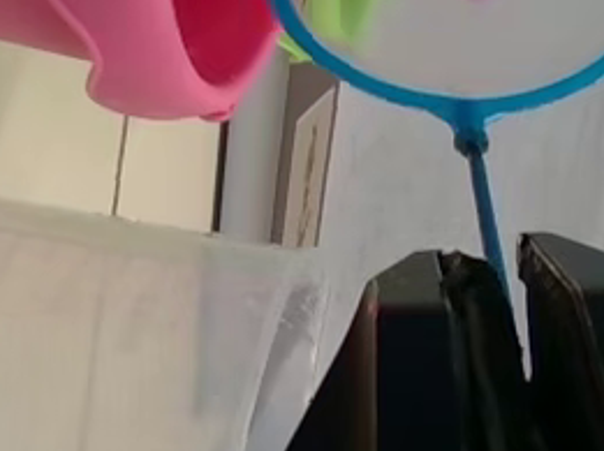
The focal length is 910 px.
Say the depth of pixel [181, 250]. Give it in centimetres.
I'd estimate 21.3 centimetres.

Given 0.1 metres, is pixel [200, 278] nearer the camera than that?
no

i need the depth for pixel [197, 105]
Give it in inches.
Maybe 7.4 inches.

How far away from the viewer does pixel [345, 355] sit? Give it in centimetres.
7.3 centimetres.

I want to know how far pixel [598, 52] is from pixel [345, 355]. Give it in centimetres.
~12.4 centimetres

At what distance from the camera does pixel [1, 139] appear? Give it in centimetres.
I'd say 30.3 centimetres.

